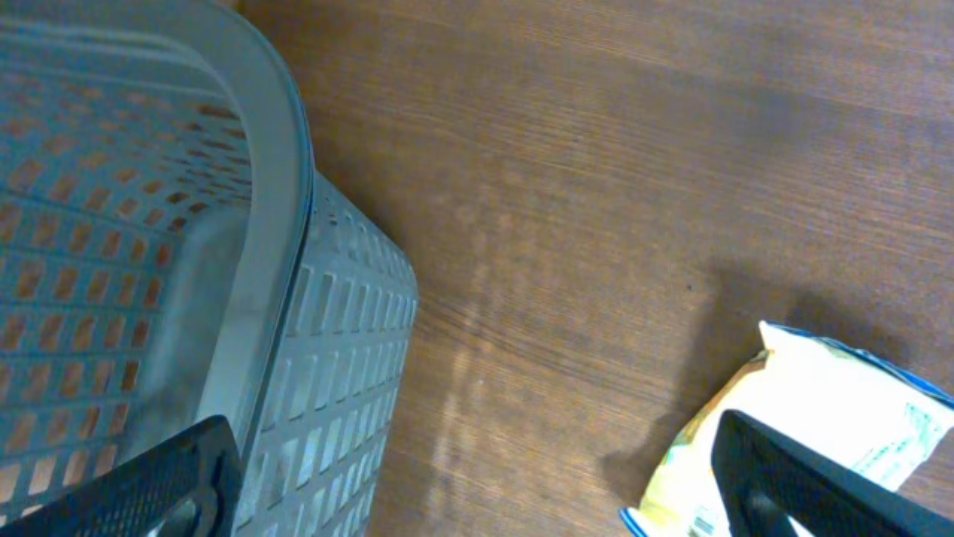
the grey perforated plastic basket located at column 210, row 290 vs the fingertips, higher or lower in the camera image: Higher
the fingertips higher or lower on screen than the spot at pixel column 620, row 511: Higher
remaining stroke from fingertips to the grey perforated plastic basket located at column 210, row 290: 31.1 centimetres
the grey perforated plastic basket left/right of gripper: Left
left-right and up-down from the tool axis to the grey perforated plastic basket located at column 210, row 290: 24.3 centimetres left, 13.6 centimetres down
